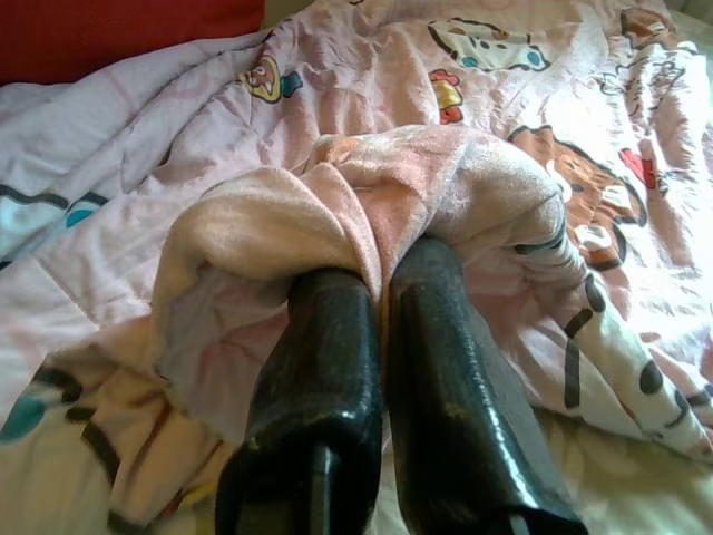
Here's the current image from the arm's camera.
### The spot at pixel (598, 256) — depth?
0.476 metres, roughly.

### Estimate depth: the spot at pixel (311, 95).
The camera is 0.561 metres from the spot at pixel (311, 95).

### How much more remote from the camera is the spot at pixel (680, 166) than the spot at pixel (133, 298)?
Around 0.247 metres deeper.

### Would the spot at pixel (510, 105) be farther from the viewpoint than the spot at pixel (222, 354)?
Yes

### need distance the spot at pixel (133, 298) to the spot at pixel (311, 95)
Roughly 0.345 metres in a straight line.

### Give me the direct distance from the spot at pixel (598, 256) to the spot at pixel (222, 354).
Close to 0.465 metres.

